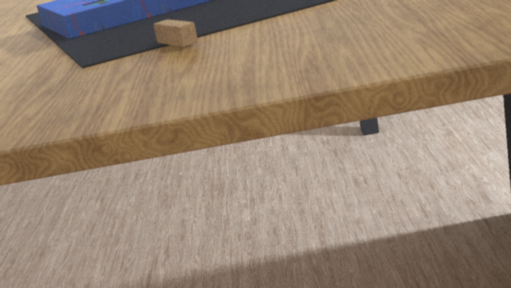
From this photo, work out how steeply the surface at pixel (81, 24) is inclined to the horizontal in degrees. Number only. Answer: 90
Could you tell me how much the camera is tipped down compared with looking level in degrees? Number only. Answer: 20
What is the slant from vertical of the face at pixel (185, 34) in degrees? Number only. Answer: 1
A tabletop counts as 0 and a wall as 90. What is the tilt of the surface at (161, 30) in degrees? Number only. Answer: 90
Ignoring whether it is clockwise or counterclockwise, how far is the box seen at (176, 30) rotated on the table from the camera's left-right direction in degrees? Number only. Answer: 53
